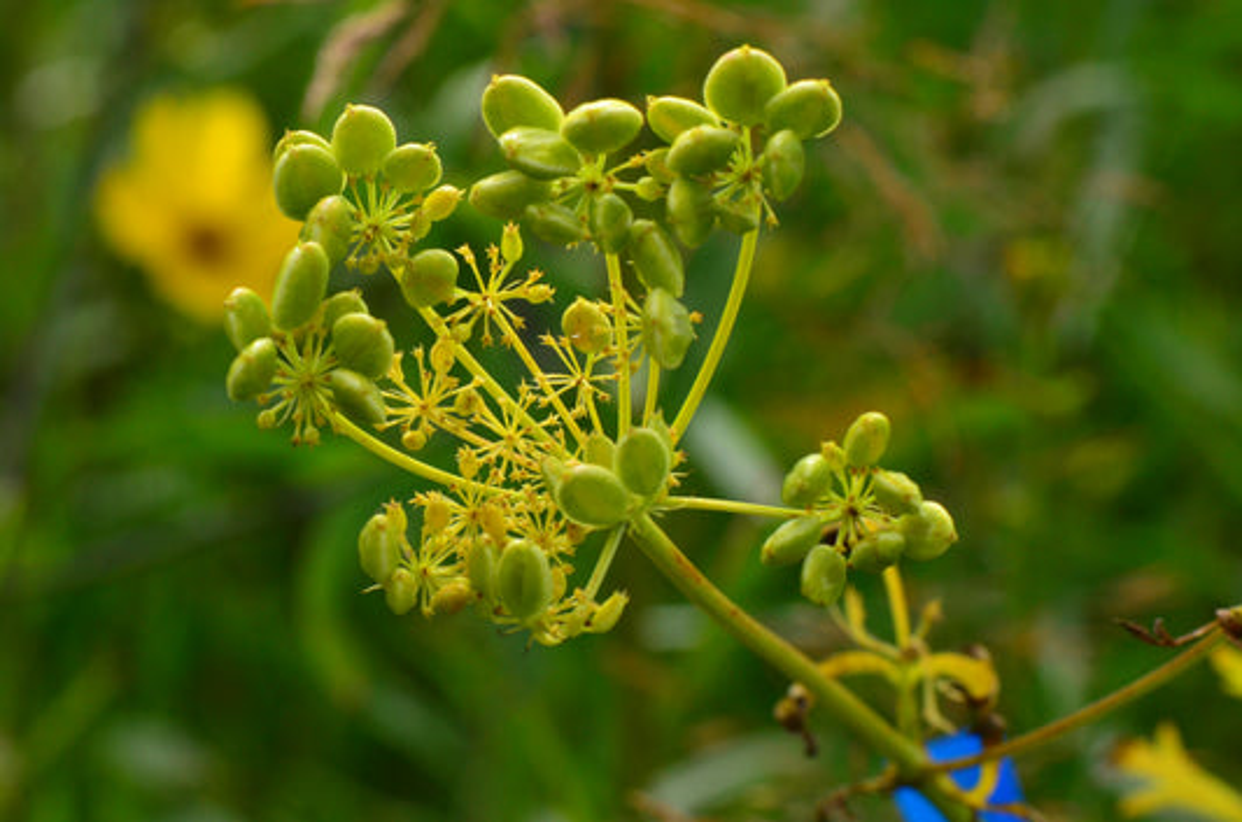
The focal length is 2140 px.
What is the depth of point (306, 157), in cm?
19.2
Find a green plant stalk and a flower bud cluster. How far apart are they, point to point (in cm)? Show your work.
Green plant stalk: at (798, 669), depth ≈ 19.5 cm
Flower bud cluster: at (854, 513), depth ≈ 19.3 cm
Offset across the image ≈ 1.5 cm
Depth offset = 19.5 − 19.3 = 0.2 cm
Distance = √(offset across the image² + depth offset²) = √(1.5² + 0.2²) = 1.5 cm
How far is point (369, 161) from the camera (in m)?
0.196
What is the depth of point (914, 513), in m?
0.188
